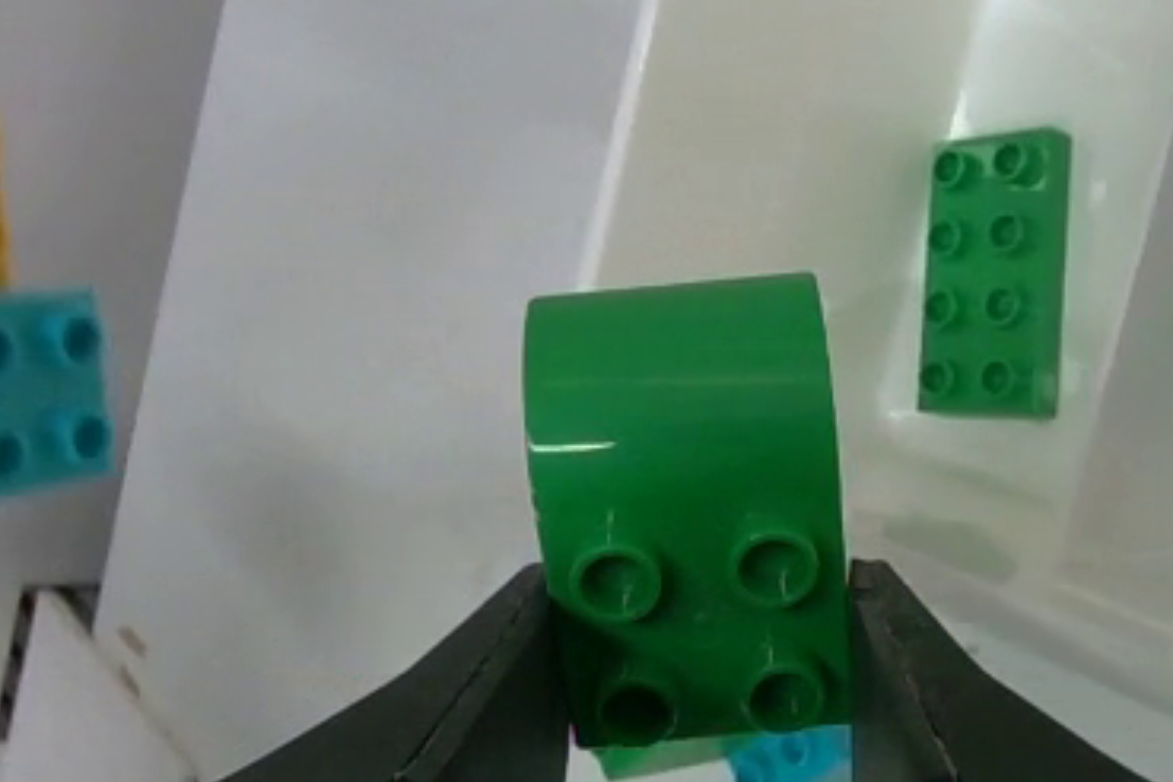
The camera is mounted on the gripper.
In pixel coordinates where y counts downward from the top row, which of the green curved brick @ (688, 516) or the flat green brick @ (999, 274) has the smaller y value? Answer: the flat green brick
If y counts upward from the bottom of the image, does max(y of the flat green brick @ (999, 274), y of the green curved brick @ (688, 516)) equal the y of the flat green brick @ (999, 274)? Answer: yes
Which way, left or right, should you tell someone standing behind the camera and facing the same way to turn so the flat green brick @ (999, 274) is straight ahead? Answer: right
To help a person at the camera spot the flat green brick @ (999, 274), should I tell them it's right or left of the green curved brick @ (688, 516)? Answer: right
